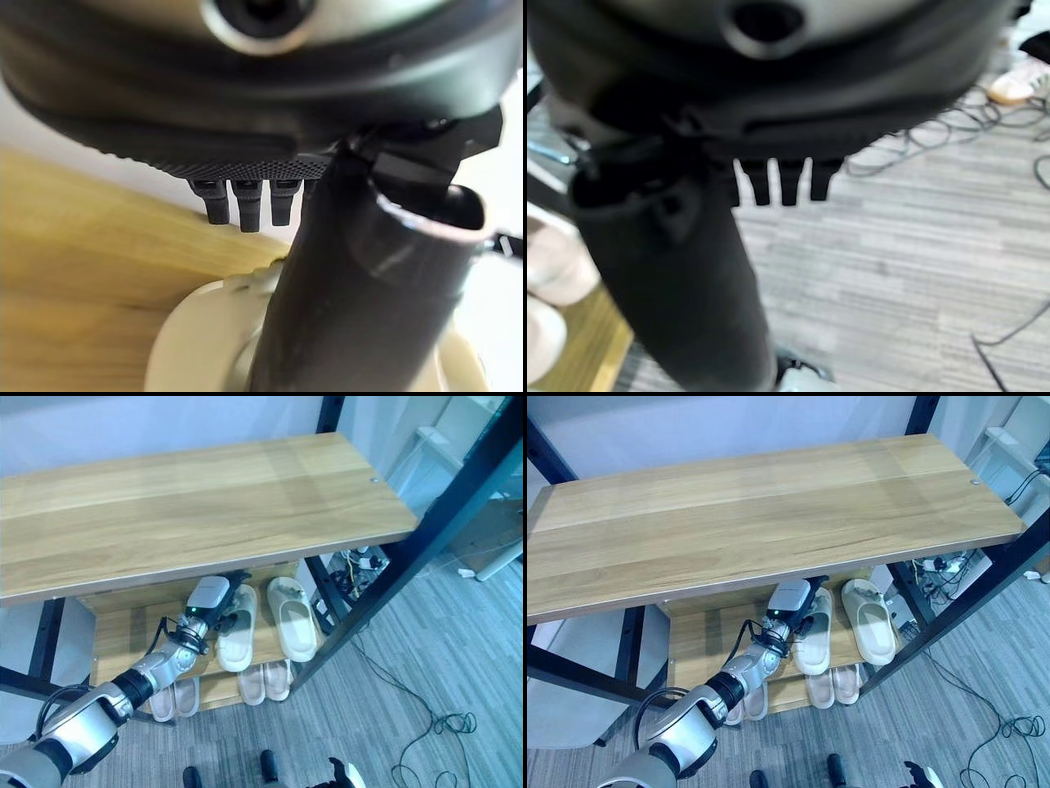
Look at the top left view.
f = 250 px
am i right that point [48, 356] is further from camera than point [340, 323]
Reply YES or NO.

YES

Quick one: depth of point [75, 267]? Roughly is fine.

133 millimeters

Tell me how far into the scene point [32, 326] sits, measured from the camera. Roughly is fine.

117 millimeters

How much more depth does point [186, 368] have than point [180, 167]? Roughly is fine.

34 millimeters

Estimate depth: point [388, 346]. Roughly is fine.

62 millimeters

